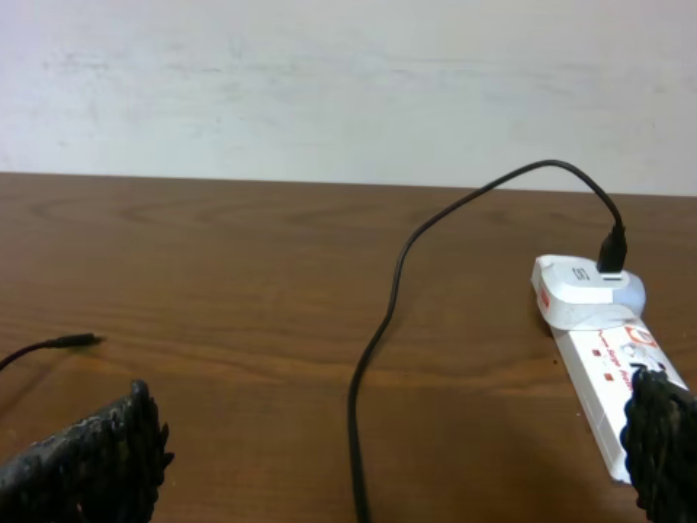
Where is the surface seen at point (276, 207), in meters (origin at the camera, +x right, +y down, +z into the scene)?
(-0.084, -0.065, 0.568)

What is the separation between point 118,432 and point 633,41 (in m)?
0.615

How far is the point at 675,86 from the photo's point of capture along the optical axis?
20.34 inches

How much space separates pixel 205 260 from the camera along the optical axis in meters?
0.471

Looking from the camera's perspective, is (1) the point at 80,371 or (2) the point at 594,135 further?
(2) the point at 594,135

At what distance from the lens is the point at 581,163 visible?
575 millimetres

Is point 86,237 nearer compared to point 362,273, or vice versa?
point 362,273

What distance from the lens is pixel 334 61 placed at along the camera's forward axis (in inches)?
21.66

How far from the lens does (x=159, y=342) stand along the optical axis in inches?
14.56

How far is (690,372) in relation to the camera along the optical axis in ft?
1.053

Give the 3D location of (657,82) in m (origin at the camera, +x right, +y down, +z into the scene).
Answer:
(0.359, -0.209, 0.517)

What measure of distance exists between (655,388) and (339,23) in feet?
1.758

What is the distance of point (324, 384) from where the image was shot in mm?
326

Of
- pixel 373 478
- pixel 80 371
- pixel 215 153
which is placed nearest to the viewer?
pixel 373 478

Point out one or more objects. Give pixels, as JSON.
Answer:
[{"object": "cable", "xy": [388, 313]}]

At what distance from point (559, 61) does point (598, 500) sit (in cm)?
46.4

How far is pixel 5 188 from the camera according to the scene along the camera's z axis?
63.4 cm

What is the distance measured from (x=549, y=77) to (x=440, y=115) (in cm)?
13.2
